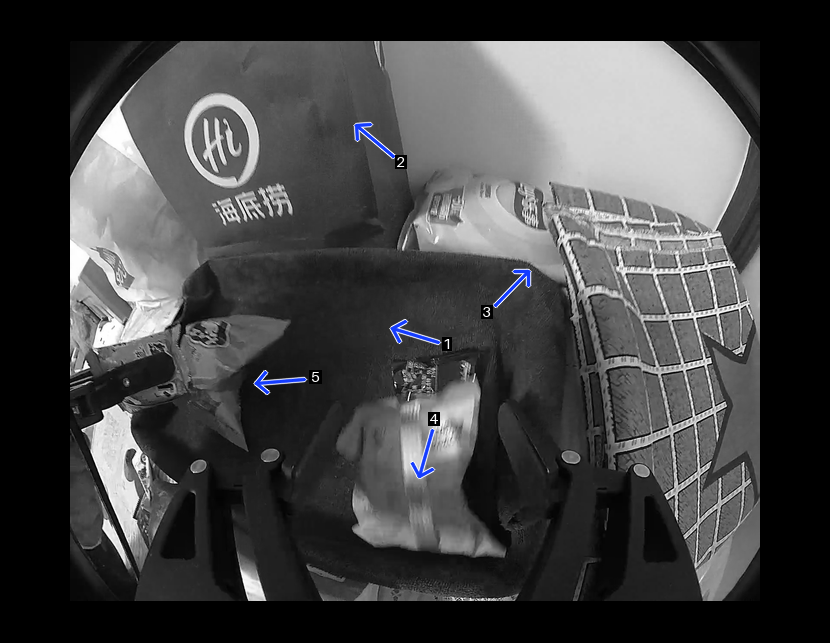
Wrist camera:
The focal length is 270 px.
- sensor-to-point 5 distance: 17.4 cm.
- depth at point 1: 18.5 cm.
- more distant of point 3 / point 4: Point 3.
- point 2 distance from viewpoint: 10.8 cm.
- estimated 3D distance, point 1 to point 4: 11.0 cm.
